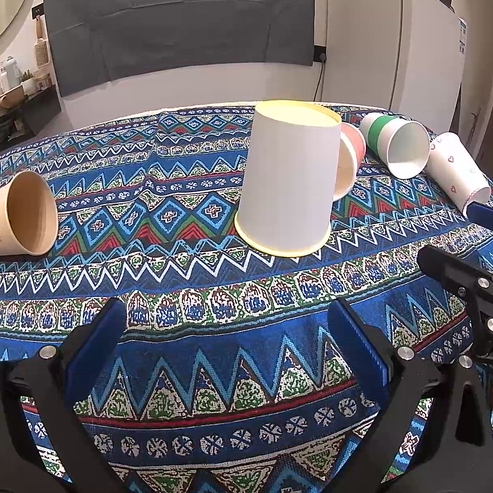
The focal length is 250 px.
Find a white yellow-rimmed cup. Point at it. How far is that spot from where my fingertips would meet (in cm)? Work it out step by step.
Where the fingertips would meet: at (225, 294), depth ≈ 13.1 cm
White yellow-rimmed cup: at (290, 174), depth ≈ 13.7 cm
Forward = object depth - fingertip depth = 13.7 - 13.1 = 0.6 cm
Right of the fingertips ≈ 3.7 cm
Down from the fingertips ≈ -6.6 cm
Total distance = √(forward² + right² + down²) = √(0.6² + 3.7² + (-6.6)²) = 7.6 cm
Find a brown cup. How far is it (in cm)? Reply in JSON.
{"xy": [15, 220], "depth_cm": 18.3}
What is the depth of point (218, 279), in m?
0.161
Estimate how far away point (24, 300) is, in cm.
14.1
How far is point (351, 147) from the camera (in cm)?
17.6
